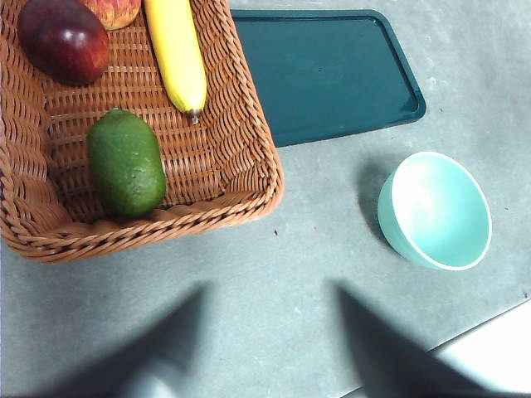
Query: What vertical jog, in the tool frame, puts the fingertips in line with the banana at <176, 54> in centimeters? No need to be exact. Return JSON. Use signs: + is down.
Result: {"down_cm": -7}
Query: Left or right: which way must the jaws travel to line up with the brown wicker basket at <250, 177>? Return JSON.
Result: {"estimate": "left"}
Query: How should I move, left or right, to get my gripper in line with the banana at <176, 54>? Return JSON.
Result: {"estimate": "left"}
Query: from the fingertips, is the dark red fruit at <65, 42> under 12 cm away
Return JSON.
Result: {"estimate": false}
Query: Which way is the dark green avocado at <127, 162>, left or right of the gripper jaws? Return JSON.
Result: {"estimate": "left"}
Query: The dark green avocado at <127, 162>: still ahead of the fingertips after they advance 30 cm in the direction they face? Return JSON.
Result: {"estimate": false}
